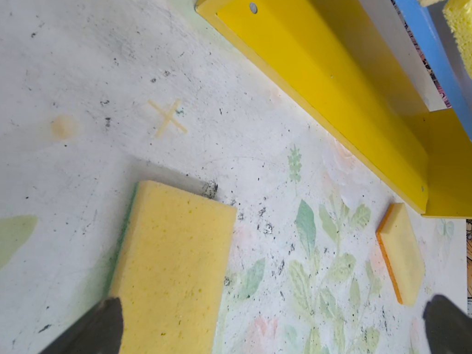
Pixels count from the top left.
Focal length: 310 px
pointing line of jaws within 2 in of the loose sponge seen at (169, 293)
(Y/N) N.
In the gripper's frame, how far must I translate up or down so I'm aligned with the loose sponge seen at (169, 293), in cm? It's 7.0 cm down.
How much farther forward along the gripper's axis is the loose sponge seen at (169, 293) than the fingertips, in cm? 6.4 cm more.
